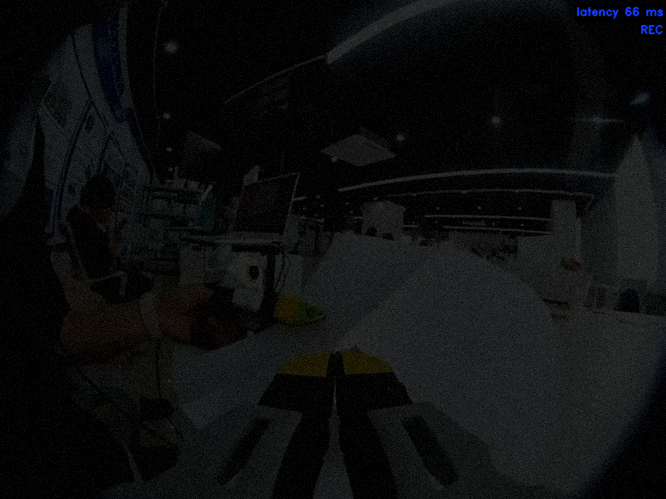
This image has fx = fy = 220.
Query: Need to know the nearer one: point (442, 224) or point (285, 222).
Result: Point (285, 222).
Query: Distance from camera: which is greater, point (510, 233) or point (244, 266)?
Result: Point (510, 233).
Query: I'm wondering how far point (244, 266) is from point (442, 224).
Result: About 20.2 feet.
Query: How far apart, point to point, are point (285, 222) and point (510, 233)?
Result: About 21.5 feet.
